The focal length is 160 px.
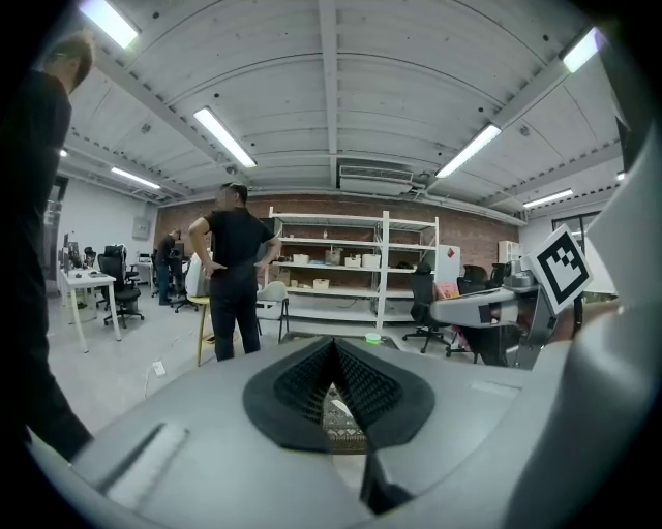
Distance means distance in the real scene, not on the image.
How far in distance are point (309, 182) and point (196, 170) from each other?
2526mm

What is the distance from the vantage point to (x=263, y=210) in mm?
3265

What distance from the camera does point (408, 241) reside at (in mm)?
3097

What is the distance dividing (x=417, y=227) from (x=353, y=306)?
6.782 ft

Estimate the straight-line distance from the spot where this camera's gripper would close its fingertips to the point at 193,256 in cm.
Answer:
160.9

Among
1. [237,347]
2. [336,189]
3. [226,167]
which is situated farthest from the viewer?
[336,189]

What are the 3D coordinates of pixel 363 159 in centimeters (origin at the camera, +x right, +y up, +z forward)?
(60.6, 176.9, 240.7)

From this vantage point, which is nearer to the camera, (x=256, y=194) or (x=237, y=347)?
(x=237, y=347)

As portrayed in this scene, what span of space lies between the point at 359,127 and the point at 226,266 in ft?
7.431

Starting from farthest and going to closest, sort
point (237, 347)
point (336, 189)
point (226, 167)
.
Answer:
point (336, 189) > point (226, 167) > point (237, 347)

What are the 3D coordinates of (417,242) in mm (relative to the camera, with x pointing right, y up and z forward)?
(1903, 403, 3083)

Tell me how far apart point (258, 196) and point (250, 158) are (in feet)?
4.951

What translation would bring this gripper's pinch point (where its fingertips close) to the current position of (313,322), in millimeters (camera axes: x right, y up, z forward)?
(-267, -1031, 2502)

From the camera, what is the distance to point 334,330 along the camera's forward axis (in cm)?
238.5

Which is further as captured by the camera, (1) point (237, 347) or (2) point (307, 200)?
(2) point (307, 200)

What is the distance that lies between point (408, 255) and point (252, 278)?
2982 mm

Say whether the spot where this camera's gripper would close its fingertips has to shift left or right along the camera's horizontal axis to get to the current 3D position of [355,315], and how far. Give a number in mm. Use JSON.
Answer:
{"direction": "right", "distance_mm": 463}

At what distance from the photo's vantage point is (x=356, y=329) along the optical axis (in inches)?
96.49

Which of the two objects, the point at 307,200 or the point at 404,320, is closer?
the point at 404,320

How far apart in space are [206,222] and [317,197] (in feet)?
8.869

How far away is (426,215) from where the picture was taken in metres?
3.114

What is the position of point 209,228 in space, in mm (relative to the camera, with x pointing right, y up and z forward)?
(-764, 206, 849)

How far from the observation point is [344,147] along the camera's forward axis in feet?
7.044

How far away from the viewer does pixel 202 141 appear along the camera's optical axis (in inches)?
63.27

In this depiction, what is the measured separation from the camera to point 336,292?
2579 mm

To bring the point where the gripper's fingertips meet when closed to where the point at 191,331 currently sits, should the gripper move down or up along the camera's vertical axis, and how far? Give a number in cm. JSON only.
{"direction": "down", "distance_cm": 96.6}

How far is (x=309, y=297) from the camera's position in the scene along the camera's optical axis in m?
3.166
